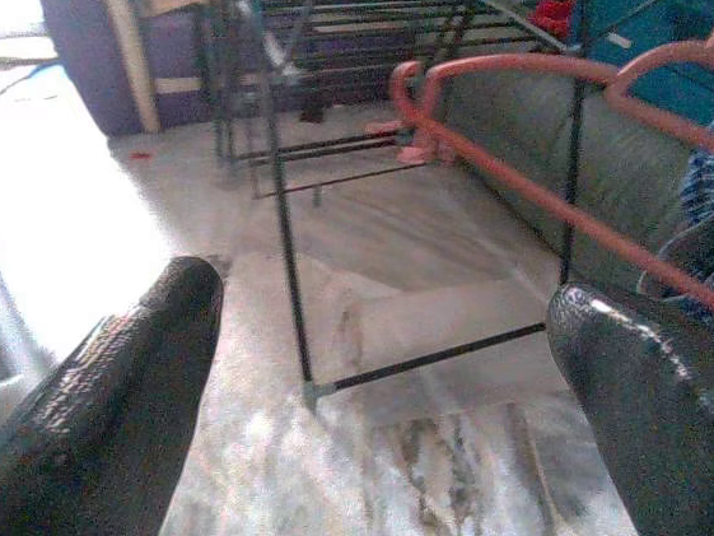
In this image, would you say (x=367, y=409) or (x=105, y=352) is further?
(x=367, y=409)

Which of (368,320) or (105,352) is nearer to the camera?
(105,352)

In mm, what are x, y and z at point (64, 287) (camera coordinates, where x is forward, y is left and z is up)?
(1111, 629, -41)

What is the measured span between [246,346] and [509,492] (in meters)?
0.543

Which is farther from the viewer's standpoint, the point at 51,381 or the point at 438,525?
the point at 438,525

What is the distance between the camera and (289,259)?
2.699 feet

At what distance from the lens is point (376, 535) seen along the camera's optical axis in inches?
31.15

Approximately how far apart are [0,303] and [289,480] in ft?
1.879

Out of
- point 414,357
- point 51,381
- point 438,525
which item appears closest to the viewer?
point 51,381

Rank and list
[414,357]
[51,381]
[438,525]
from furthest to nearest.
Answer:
[414,357], [438,525], [51,381]

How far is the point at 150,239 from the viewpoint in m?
1.238

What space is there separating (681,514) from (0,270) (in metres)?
0.440

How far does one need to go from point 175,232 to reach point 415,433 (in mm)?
748

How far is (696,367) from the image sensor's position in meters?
0.067

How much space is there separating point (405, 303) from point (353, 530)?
47.7 centimetres

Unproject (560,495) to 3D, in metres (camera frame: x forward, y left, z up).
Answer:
(0.857, -0.336, -0.376)

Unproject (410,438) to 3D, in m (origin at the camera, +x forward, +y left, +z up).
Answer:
(0.909, -0.093, -0.297)

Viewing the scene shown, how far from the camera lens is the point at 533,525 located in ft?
2.693

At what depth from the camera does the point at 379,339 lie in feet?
3.465

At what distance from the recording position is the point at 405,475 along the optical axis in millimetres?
862

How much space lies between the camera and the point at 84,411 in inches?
2.34

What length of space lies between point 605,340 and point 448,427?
2.945 ft

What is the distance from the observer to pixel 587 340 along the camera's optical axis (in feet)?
0.293
